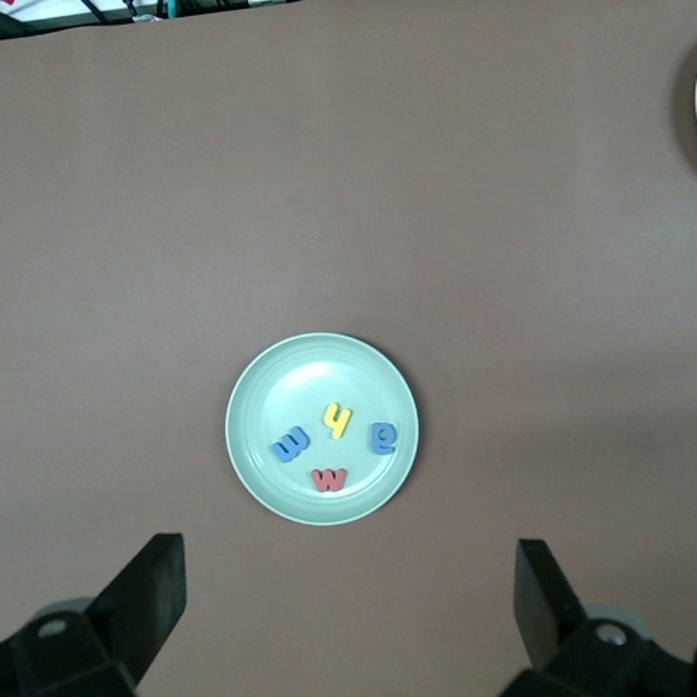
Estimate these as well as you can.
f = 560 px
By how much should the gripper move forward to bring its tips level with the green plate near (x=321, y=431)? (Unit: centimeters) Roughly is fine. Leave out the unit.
43

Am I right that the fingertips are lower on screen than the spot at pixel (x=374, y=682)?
no

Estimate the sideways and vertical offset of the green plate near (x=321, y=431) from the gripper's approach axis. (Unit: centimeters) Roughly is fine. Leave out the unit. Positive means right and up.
-6, -6

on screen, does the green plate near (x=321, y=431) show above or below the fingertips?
above

